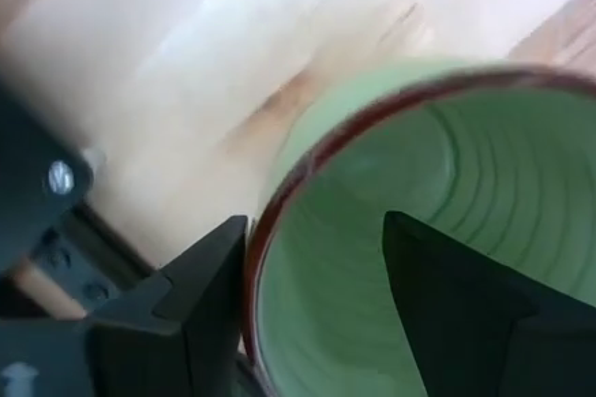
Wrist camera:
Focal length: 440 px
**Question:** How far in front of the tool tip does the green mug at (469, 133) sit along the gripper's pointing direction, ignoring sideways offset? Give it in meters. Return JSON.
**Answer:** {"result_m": 0.059}

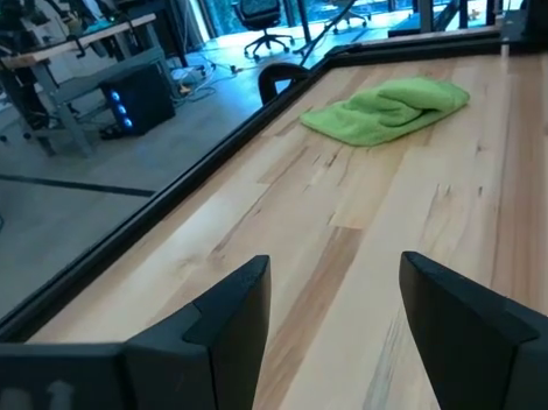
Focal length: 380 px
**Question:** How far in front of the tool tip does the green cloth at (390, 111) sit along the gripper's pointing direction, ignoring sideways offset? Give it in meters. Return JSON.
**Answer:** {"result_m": 0.354}

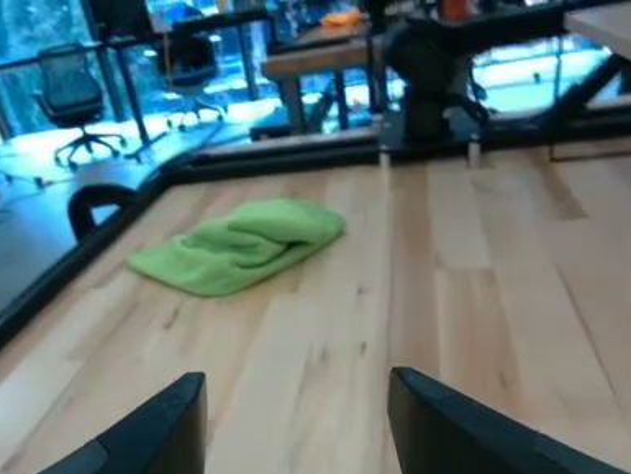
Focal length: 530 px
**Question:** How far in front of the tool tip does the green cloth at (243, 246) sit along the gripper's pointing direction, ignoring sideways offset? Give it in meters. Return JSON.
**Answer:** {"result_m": 0.357}

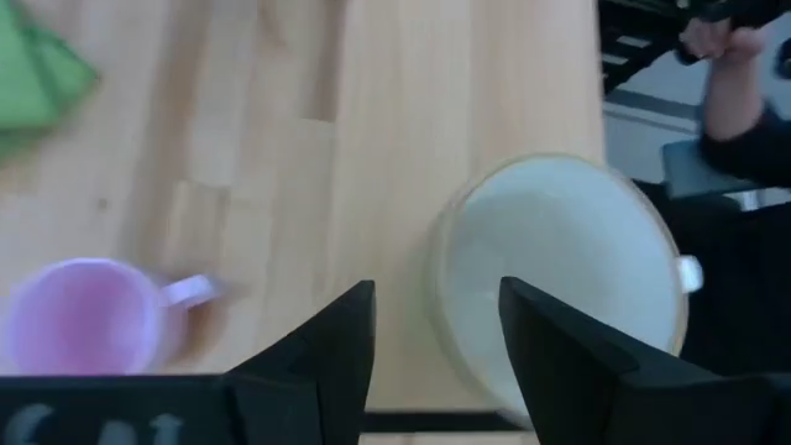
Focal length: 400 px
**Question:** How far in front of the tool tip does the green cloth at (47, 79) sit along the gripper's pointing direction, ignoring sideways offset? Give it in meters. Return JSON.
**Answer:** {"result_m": 0.251}

